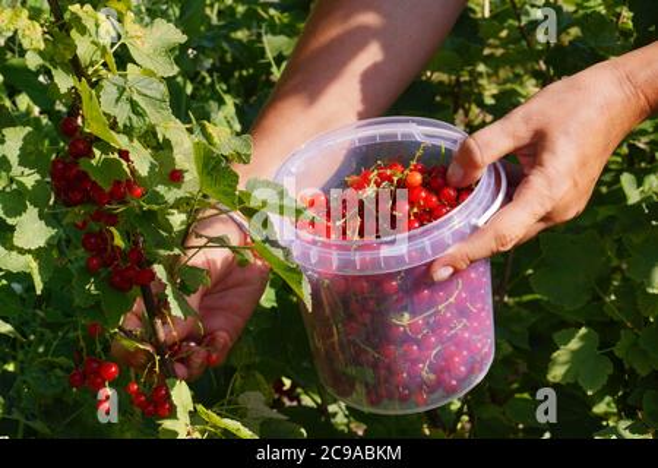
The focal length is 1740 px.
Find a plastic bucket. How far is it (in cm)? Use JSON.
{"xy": [392, 278], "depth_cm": 98.0}
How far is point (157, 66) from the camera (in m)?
0.876
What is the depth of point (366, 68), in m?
1.129
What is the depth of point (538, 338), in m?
1.279
